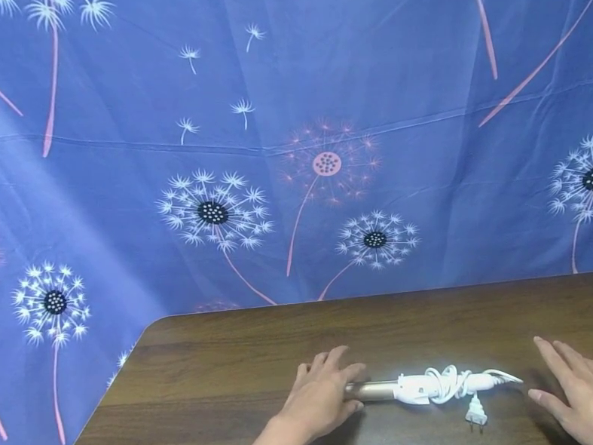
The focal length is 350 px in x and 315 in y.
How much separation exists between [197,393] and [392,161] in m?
0.528

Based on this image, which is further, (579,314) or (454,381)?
(579,314)

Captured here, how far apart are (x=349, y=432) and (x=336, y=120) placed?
0.482 meters

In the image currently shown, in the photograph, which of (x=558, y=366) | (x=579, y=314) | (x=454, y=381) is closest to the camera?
(x=558, y=366)

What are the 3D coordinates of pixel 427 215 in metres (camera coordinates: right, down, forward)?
(0.221, -0.013, 0.569)

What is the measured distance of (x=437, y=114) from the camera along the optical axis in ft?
1.502

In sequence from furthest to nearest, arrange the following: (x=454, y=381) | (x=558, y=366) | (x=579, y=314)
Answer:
(x=579, y=314)
(x=454, y=381)
(x=558, y=366)

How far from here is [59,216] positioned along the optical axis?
0.606 meters

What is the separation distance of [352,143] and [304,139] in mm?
68

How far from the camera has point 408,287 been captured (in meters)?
0.692

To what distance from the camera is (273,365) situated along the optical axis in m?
0.615

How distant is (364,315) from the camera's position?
2.211ft

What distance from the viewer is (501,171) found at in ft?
1.664

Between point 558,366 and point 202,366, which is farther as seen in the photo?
point 202,366

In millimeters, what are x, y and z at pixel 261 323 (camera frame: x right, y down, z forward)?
(-70, 229, 720)

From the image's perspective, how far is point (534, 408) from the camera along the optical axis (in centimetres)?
44.1

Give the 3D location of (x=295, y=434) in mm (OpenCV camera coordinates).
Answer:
(-1, 256, 372)

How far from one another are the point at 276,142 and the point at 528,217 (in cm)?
44.8

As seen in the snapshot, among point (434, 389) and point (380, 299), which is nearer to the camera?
point (434, 389)

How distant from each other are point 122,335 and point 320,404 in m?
0.472

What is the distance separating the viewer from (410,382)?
0.484 metres

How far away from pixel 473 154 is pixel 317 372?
407 millimetres

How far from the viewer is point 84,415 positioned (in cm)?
58.8
